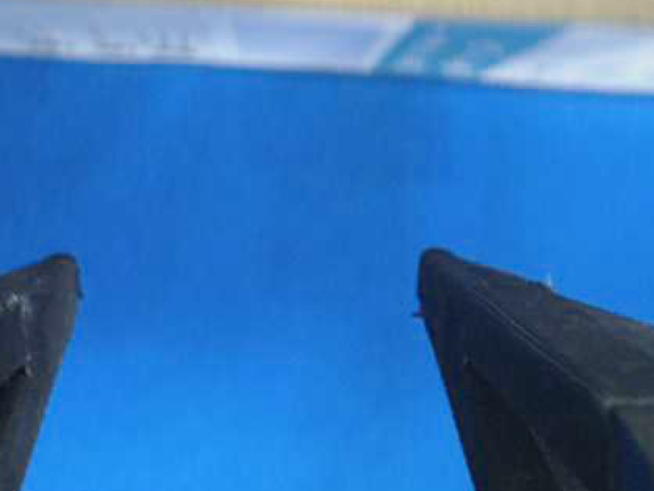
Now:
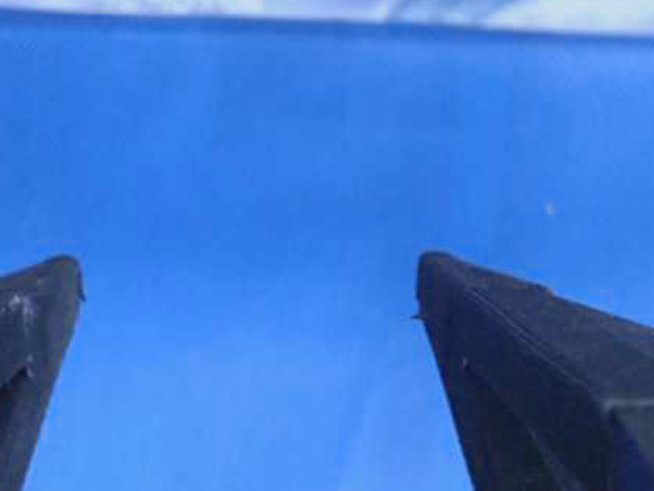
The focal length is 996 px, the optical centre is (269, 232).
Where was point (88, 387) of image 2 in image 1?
hidden
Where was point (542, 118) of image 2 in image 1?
[549, 177]
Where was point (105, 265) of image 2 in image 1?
hidden
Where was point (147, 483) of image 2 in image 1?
out of view
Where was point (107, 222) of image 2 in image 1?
hidden
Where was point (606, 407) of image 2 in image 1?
on the gripper
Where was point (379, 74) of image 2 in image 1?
[372, 125]
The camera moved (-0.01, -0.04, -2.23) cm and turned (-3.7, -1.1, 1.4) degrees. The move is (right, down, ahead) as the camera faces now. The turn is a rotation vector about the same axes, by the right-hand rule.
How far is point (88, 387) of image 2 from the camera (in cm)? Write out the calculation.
Match in image 1: hidden, so can't triangulate
Depth ≈ 25.2 cm
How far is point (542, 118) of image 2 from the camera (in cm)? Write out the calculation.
Match in image 1: (549, 177)
Lens distortion: small
With the camera's turn undone = (549, 177) rotated by (3.7, 1.1, -1.4) degrees = (569, 105)
Shift in x = 569 - 542 = 27 px
Pixels from centre = 569 - 269 = 300 px
Depth = (focal length * move right - pixels from centre * move ahead) / shift = (996 * (-0.01) - 300 * (-2.23)) / 27 = (-9.96 - (-669)) / 27 = 659.04 / 27 = 24.4 cm
